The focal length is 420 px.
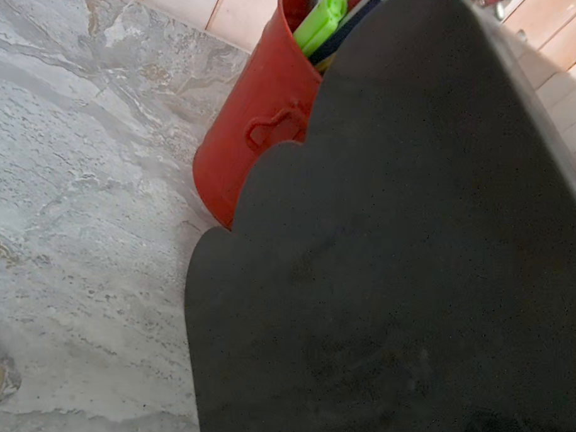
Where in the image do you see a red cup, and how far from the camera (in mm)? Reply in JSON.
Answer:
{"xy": [255, 112], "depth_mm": 240}

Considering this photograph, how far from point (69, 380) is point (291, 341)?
111mm

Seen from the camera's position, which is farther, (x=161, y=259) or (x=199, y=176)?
(x=199, y=176)

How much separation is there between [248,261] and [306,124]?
74 mm

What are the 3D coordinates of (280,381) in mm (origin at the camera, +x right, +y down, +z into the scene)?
(-3, 58, 152)

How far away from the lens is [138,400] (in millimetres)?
194

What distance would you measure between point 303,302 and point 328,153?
4.8 centimetres

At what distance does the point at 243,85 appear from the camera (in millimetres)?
253

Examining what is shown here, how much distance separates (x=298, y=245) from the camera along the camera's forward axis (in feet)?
0.508

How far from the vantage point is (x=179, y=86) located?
333 mm

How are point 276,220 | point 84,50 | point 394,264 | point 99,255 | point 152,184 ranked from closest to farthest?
point 394,264 → point 276,220 → point 99,255 → point 152,184 → point 84,50

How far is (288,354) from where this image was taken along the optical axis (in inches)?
5.92

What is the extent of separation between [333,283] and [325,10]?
0.122 m

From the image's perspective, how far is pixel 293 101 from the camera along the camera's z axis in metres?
0.219

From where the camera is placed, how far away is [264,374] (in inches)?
6.33

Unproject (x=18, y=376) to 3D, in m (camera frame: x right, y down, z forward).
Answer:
(-0.119, 0.066, 0.172)

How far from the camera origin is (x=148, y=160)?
0.913 ft

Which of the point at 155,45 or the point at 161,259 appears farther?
the point at 155,45
